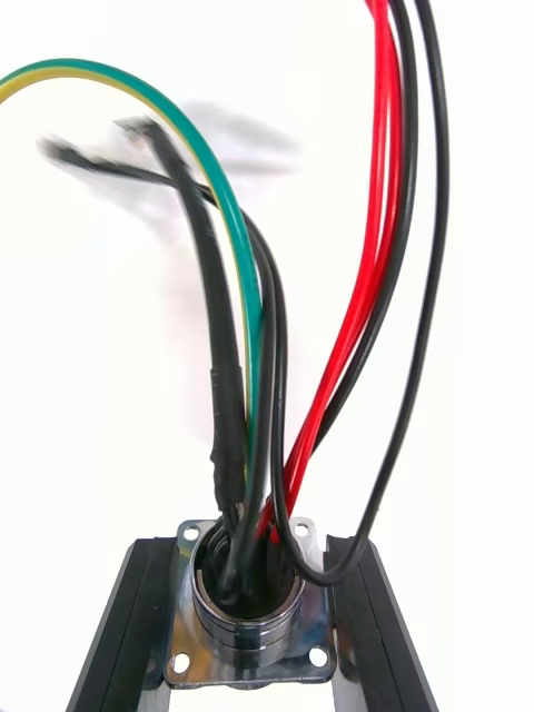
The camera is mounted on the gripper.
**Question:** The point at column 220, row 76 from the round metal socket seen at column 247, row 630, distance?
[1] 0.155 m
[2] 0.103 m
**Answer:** [1]

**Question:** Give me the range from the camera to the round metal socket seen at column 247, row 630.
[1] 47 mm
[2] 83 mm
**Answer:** [2]

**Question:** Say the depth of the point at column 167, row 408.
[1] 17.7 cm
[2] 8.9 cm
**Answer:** [1]

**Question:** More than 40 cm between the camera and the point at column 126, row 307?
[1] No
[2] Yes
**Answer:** [1]

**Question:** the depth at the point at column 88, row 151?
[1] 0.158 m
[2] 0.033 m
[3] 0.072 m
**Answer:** [1]

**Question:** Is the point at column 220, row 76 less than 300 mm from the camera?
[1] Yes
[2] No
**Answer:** [1]

